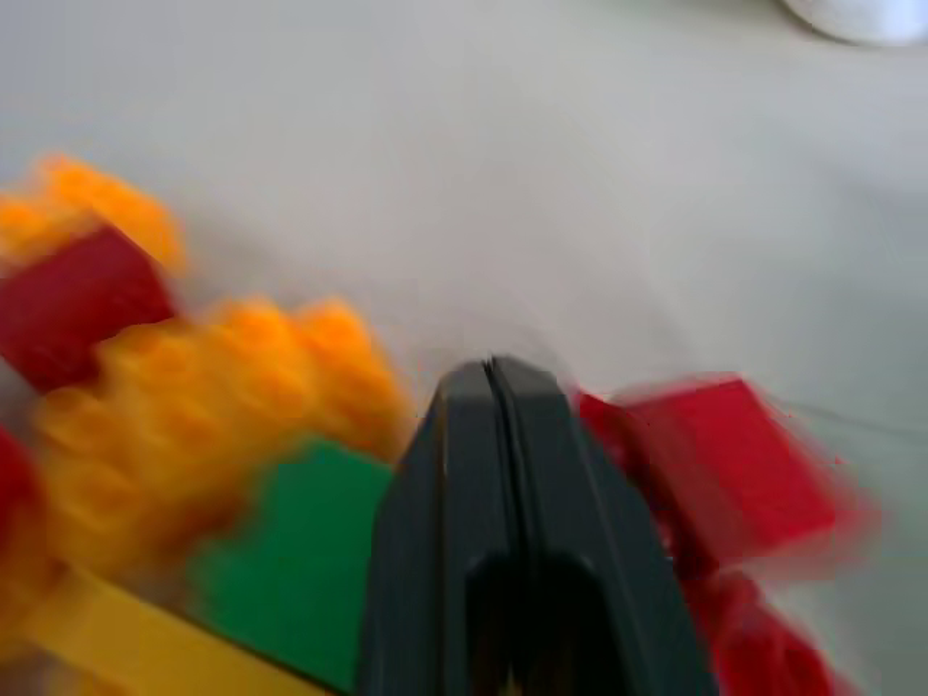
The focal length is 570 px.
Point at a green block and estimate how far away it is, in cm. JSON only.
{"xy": [279, 587], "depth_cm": 8.9}
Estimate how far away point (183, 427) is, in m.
0.106
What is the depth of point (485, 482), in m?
0.062
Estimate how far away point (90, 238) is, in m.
0.130
